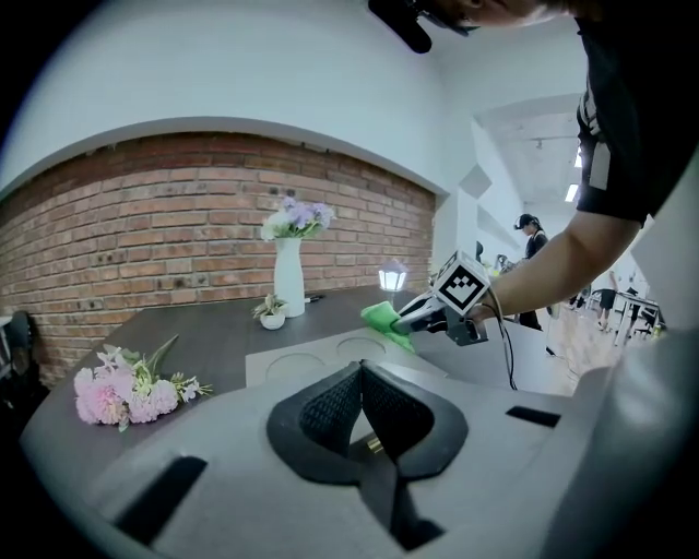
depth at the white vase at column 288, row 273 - 18.3 inches
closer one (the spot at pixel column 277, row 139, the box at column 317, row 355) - the box at column 317, row 355
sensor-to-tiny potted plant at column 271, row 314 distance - 15.2 inches
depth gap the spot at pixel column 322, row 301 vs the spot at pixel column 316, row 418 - 22.5 inches
